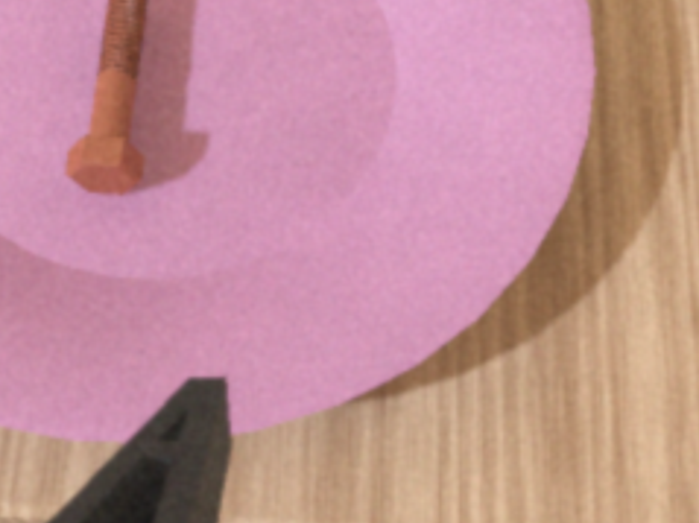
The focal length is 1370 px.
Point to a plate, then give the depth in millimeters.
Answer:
[273, 74], 279 millimeters

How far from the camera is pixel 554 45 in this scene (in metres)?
0.271

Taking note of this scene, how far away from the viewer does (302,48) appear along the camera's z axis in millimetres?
282

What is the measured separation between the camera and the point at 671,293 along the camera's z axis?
0.269m

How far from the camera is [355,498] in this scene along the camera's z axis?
0.246 metres

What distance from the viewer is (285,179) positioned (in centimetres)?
26.9

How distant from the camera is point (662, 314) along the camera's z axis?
10.52 inches

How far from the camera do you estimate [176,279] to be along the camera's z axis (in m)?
0.257

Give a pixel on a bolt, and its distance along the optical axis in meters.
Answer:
(115, 97), 0.262 meters

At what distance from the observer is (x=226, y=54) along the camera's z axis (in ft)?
0.919
